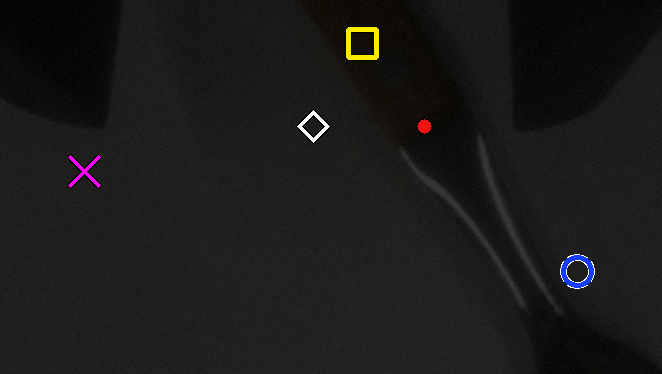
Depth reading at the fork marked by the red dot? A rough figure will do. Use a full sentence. The depth of the fork marked by the red dot is 112 mm.
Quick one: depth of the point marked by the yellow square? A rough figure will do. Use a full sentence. Seen from the camera, the point marked by the yellow square lies at a depth of 111 mm.
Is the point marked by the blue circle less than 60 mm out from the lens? nope
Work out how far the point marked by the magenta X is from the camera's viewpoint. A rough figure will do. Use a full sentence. The point marked by the magenta X is at a depth of 130 mm.
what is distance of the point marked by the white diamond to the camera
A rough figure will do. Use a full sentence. The point marked by the white diamond appears at a camera distance of 126 mm.
